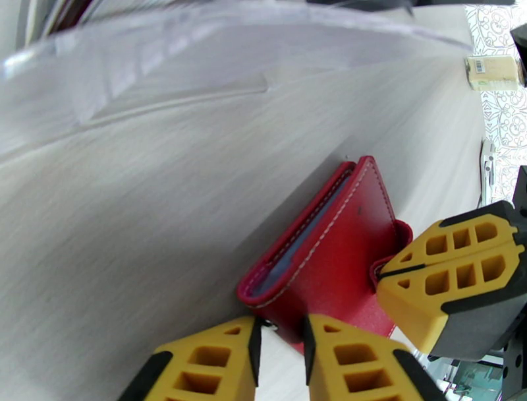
How far away from the viewer does the card holder located at (332, 274) sit (centimeters)?
Answer: roughly 9.4 cm
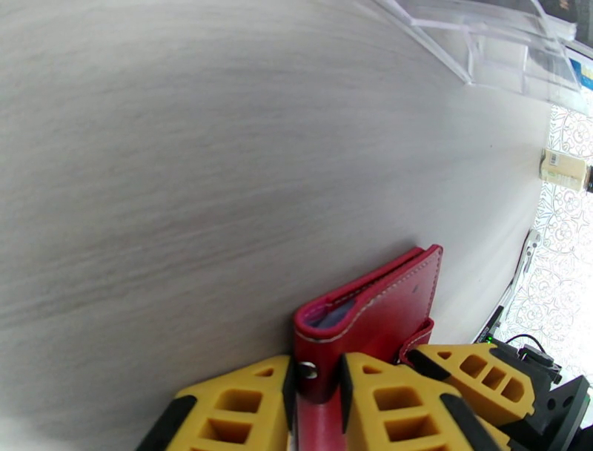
How far away from the viewer does the small metal snap stud located at (306, 369) sit (centimeters)?
Answer: roughly 8.1 cm
